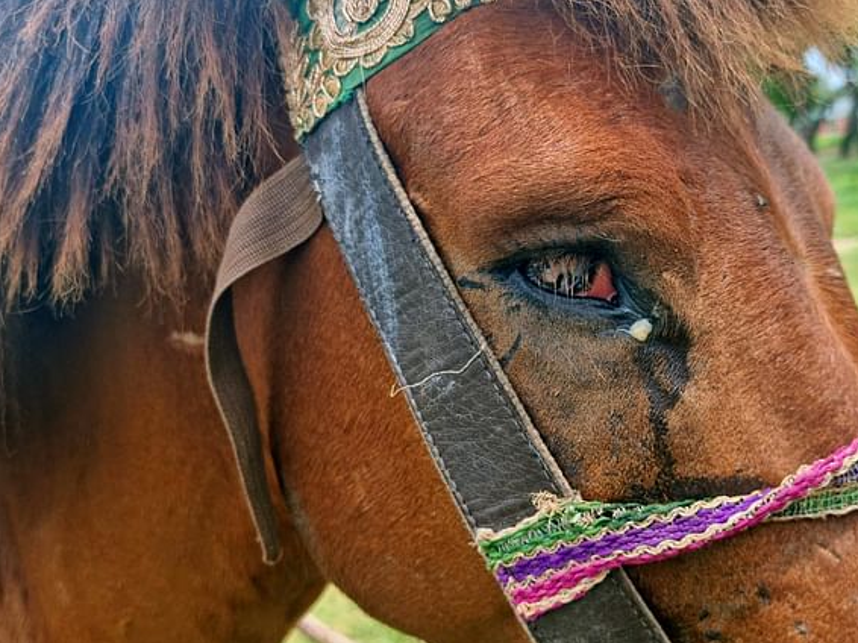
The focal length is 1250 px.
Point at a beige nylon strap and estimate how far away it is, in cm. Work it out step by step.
Location: (223, 363)
Edge pixels: (266, 560), (284, 166)
Apparent size = √((284 − 266)² + (560 − 166)²) = 394 px
Actual size ≈ 16.2 cm
Depth = focal length × actual size / apparent size = 1250 × 16.2 / 394 = 51.4 cm
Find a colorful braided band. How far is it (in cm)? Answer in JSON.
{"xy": [687, 526], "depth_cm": 45.0}
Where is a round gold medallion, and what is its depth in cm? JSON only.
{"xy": [361, 3], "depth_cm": 49.7}
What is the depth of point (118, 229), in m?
0.540
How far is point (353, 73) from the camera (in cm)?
49.6
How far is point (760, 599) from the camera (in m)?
0.453
